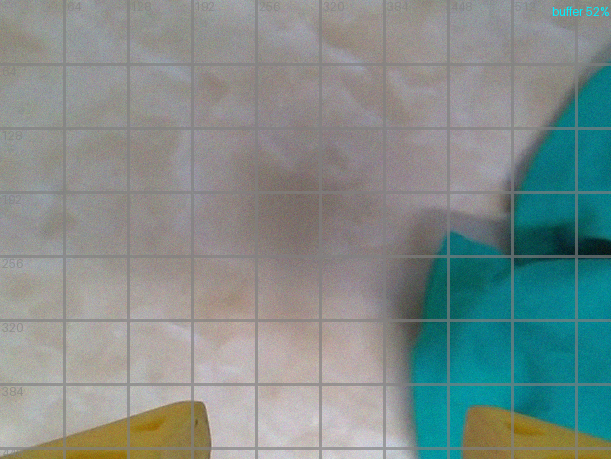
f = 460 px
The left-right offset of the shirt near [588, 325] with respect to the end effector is 0.081 m right.
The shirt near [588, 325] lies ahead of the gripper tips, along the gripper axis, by 0.055 m.
